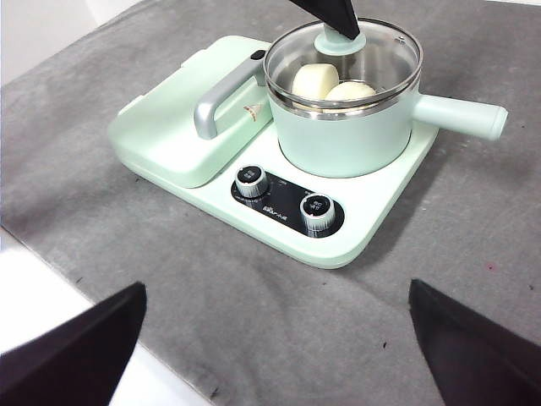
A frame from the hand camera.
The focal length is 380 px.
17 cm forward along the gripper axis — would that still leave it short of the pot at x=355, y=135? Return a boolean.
True
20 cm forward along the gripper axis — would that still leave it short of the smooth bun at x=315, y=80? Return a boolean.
True
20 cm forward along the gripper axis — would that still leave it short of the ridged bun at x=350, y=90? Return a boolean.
True
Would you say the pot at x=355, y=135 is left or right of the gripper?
Right
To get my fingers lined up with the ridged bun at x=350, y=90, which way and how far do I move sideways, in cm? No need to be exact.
Right 8 cm
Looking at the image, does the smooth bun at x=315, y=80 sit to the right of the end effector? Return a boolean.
True
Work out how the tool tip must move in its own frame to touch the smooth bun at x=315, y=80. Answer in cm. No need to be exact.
Right 4 cm, up 5 cm, forward 32 cm
